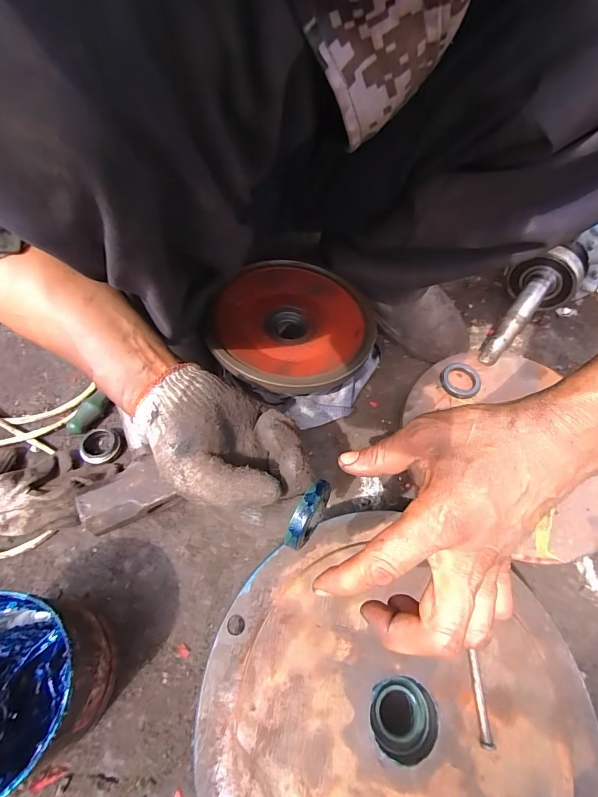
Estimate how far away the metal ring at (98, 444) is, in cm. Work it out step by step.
Endpoints: (78, 447), (123, 447)
Real size ≈ 5.0 cm
Size in the image = 123 - 78 = 45 px
Focal length ≈ 380 px
Distance = focal length · real size / size in the image = 380 · 5.0 / 45 = 42.2 cm
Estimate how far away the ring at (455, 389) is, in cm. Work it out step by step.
Endpoints: (439, 381), (481, 381)
Real size ≈ 4.8 cm
Size in the image = 481 - 439 = 42 px
Distance = focal length · real size / size in the image = 380 · 4.8 / 42 = 43.4 cm
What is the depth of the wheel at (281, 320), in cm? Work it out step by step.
Endpoints: (208, 329), (376, 329)
Real size ≈ 20.6 cm
Size in the image = 376 - 208 = 168 px
Distance = focal length · real size / size in the image = 380 · 20.6 / 168 = 46.6 cm
